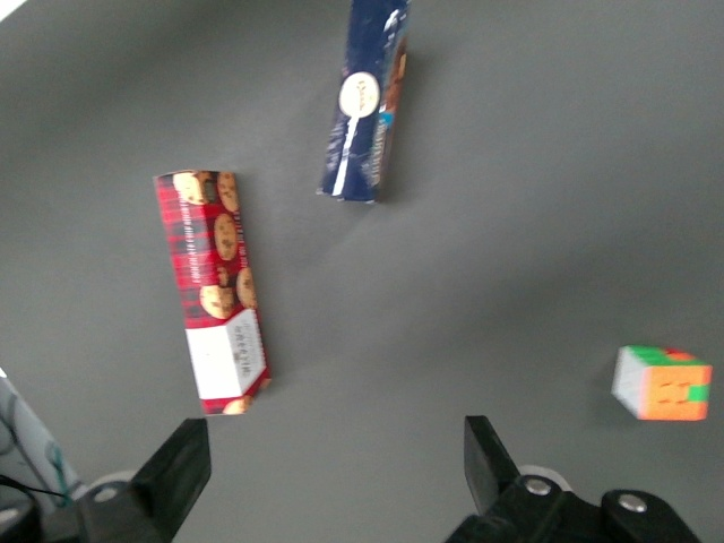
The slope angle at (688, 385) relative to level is 2 degrees.
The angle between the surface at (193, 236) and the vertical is 88 degrees.
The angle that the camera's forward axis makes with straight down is 11 degrees.
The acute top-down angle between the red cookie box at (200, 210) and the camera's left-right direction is 82 degrees.
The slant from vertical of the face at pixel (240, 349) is 5 degrees.
